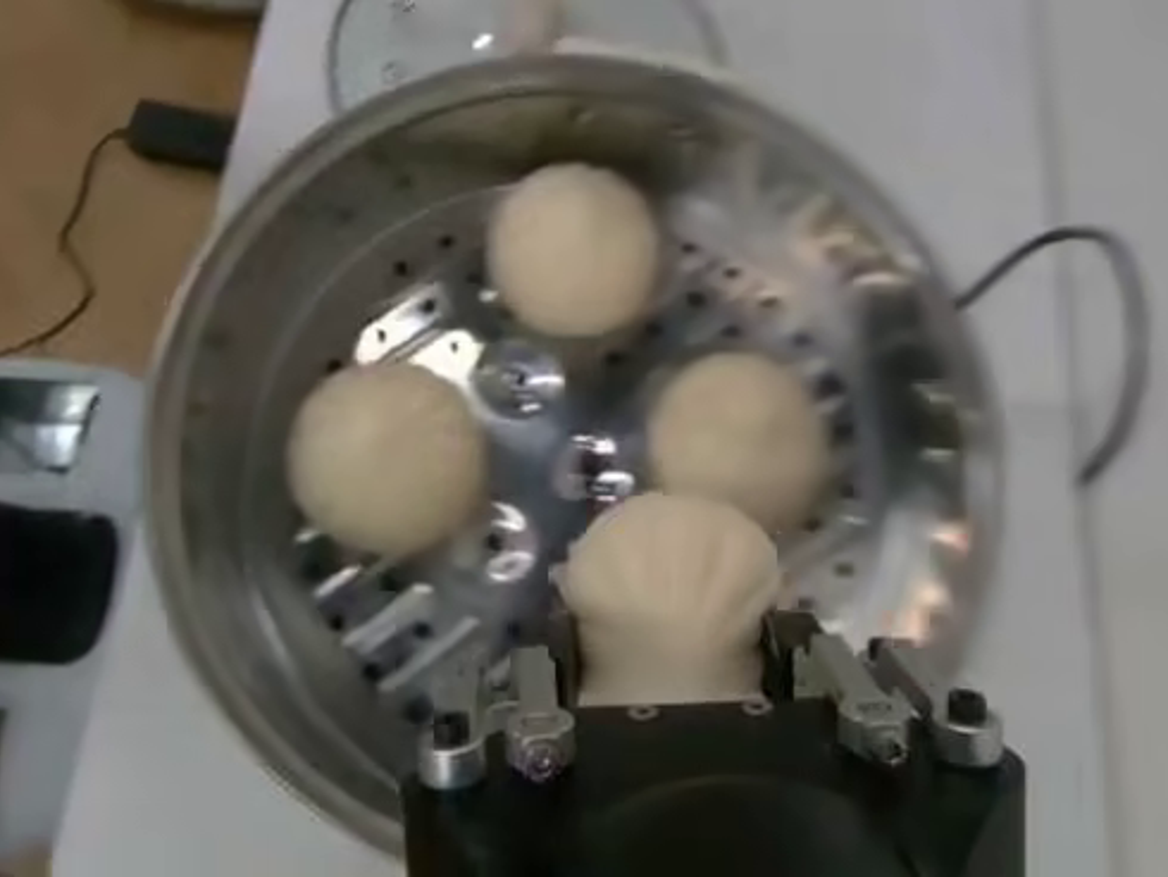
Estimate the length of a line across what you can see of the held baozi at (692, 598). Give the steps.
True size: about 6.3 cm
Endpoints: (563, 598), (775, 598)
Size in pixels = 775 - 563 = 212 px
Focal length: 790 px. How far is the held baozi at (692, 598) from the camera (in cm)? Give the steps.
Depth = focal length * true size / size in pixels = 790 * 6.3 / 212 = 23.5 cm
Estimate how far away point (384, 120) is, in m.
0.292
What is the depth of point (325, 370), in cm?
30.8
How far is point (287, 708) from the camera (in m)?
0.266
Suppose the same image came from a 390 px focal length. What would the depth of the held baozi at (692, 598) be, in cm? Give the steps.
Depth = focal length * true size / size in pixels = 390 * 6.3 / 212 = 11.6 cm
